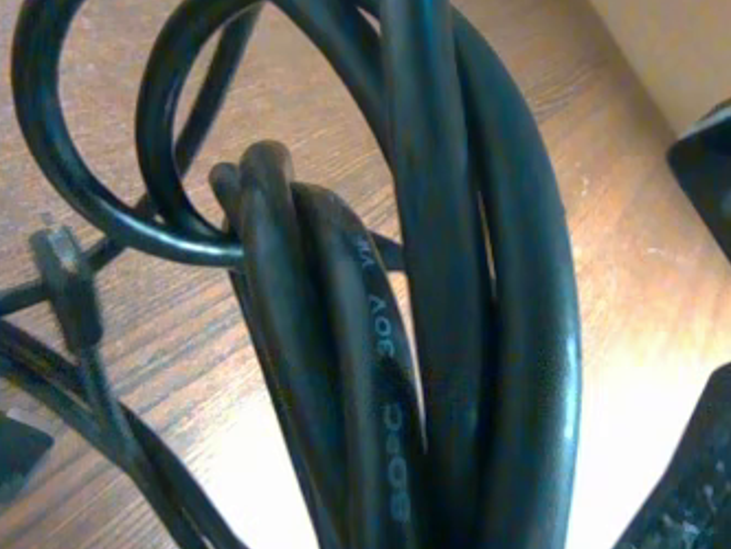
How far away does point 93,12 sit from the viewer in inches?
12.77

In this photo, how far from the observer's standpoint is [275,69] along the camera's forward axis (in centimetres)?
38.0

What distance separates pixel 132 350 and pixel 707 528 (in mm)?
206

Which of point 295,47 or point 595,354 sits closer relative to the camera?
point 295,47

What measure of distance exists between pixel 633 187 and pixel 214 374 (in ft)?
1.51

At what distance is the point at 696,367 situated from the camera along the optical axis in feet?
1.83

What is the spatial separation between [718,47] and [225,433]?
0.66m

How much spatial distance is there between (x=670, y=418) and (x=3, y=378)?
0.43m

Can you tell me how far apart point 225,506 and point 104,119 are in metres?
0.16

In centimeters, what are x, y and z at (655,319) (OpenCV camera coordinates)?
(23.2, 3.6, 54.4)

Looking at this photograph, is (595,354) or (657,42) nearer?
(595,354)

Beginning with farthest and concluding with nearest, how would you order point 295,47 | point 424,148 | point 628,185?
1. point 628,185
2. point 295,47
3. point 424,148

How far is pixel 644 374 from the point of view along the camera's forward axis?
0.50 m

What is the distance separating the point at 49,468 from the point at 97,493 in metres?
0.02

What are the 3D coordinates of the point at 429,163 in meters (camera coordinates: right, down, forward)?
(0.006, -0.011, 0.071)

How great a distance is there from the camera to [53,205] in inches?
10.91

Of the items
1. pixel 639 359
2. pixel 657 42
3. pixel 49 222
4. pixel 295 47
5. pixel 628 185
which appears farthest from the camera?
pixel 657 42

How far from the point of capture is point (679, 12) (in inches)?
27.54

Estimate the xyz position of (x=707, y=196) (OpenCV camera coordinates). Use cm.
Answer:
(8.6, -2.0, 16.8)

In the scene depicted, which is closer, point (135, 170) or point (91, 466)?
point (91, 466)

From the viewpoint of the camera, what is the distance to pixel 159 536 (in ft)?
0.83

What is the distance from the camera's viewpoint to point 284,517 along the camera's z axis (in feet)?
0.93

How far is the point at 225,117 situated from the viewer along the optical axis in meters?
0.34
